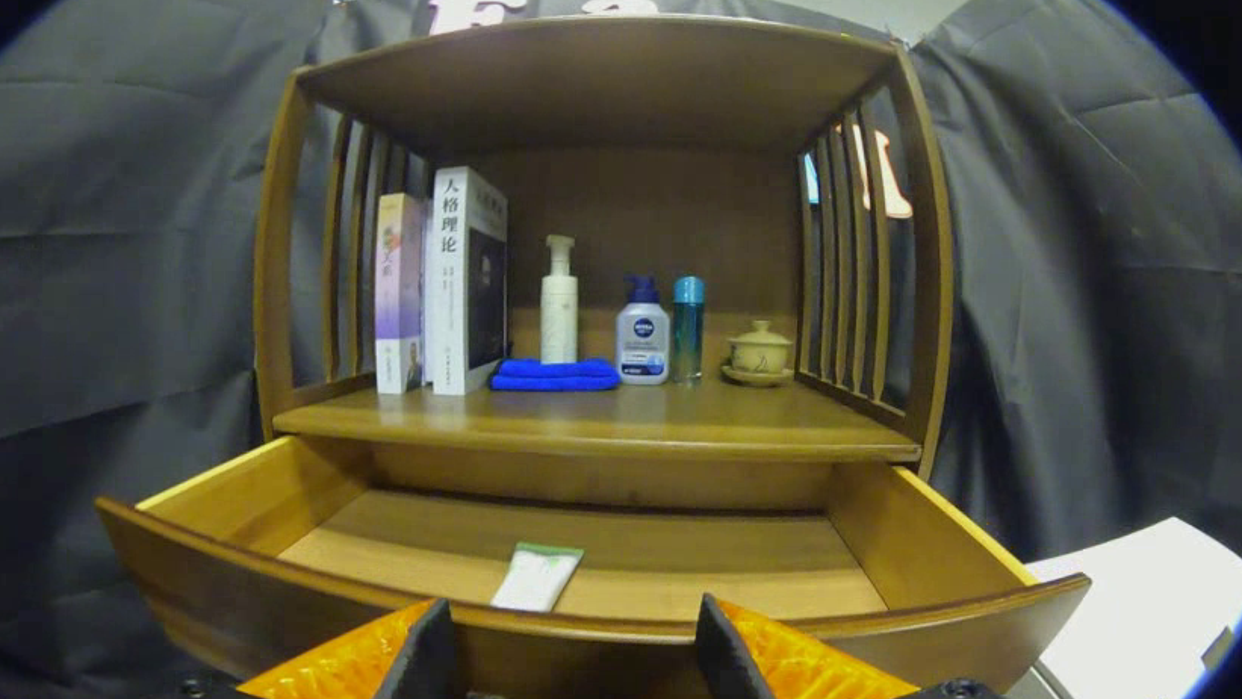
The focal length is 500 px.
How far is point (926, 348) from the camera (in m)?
0.293
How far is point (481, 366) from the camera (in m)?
0.527
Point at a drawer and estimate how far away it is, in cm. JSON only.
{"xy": [329, 530], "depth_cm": 39.3}
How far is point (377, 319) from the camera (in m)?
0.465
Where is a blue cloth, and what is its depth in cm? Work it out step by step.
Position in the image: (524, 374)
Opposite edges: (493, 373), (617, 373)
Span in pixels = 617 − 493 = 124 px
True span ≈ 12.9 cm
Depth = focal length × true span / span in pixels = 500 × 12.9 / 124 = 52.0 cm
